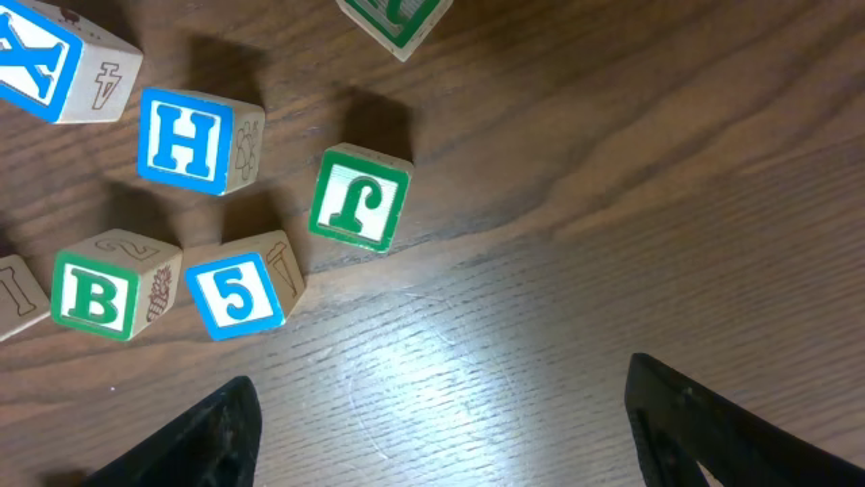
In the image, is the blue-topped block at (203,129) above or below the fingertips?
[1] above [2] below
1
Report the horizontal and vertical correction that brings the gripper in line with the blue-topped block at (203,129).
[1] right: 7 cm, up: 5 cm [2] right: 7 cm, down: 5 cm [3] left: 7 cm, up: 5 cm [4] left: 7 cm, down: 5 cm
3
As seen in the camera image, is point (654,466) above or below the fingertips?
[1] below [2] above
1
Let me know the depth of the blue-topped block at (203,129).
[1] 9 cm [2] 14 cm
2
